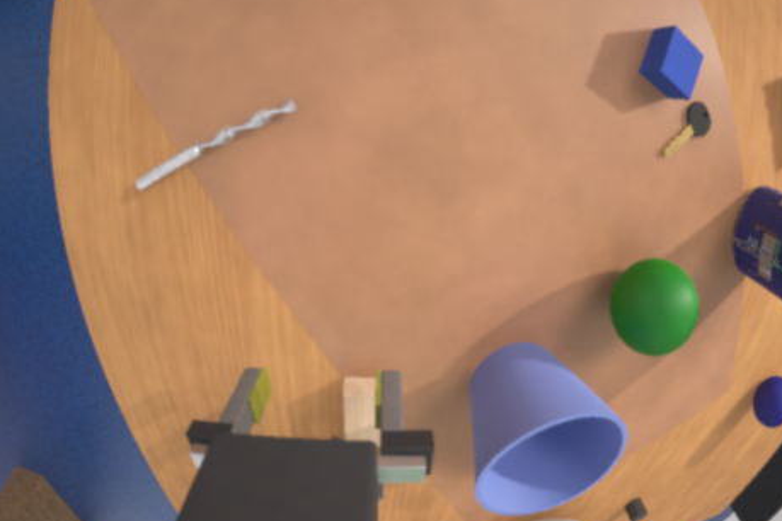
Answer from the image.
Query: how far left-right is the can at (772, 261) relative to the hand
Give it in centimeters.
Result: right 28.6
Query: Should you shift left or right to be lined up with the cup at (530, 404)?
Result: right
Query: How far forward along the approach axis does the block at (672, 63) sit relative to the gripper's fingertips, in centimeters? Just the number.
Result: 1.6
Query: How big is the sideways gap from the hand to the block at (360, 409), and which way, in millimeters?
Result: right 17
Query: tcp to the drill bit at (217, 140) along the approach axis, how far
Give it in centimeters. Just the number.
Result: 2.3
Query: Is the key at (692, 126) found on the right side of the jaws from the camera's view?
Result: Yes
